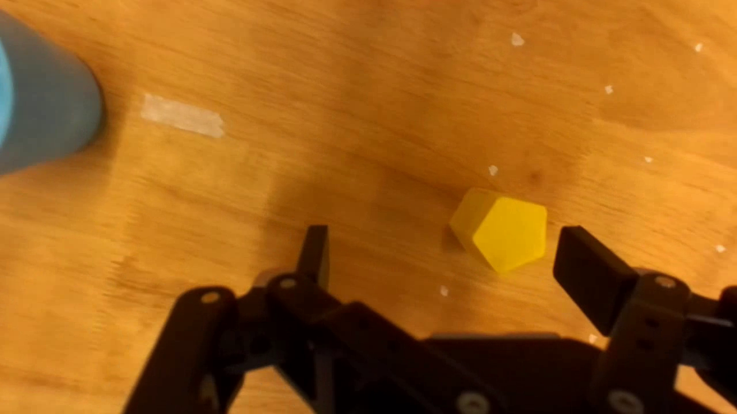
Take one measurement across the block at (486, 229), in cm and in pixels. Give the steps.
Physical size ~ 5.5 cm
Endpoints: (450, 219), (545, 246)
Apparent size = sqrt((545 - 450)**2 + (246 - 219)**2) = 99 px
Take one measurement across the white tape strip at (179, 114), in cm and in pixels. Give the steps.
Physical size ~ 4.5 cm
Endpoints: (141, 105), (223, 126)
Apparent size = sqrt((223 - 141)**2 + (126 - 105)**2) = 85 px
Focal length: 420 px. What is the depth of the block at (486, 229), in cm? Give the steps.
Distance from the camera = focal length * physical size / apparent size = 420 * 5.5 / 99 = 23.3 cm
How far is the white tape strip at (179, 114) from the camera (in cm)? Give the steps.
Distance from the camera = focal length * physical size / apparent size = 420 * 4.5 / 85 = 22.2 cm
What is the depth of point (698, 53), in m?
0.263
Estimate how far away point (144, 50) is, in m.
0.231
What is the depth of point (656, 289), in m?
0.112
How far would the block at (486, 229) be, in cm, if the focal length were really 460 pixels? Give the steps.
Distance from the camera = focal length * physical size / apparent size = 460 * 5.5 / 99 = 25.6 cm
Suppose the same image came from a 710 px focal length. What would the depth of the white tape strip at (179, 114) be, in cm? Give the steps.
Distance from the camera = focal length * physical size / apparent size = 710 * 4.5 / 85 = 37.6 cm
